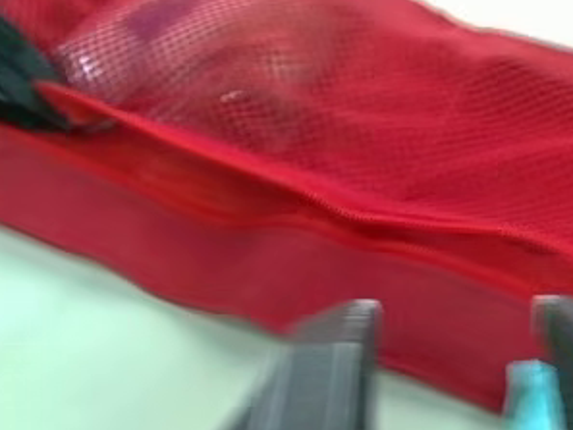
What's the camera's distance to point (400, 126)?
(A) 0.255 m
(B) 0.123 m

(A)

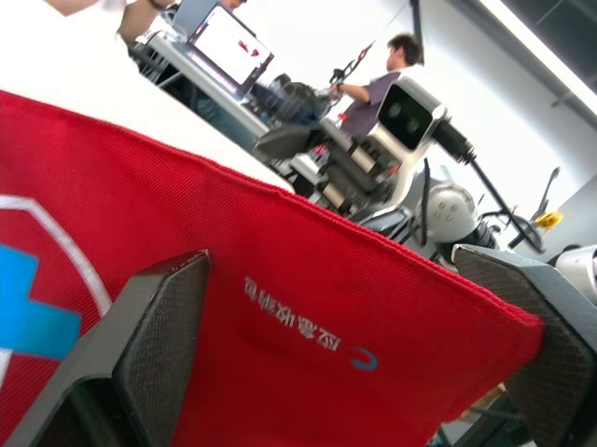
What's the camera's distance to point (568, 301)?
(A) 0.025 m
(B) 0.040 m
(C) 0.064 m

(C)

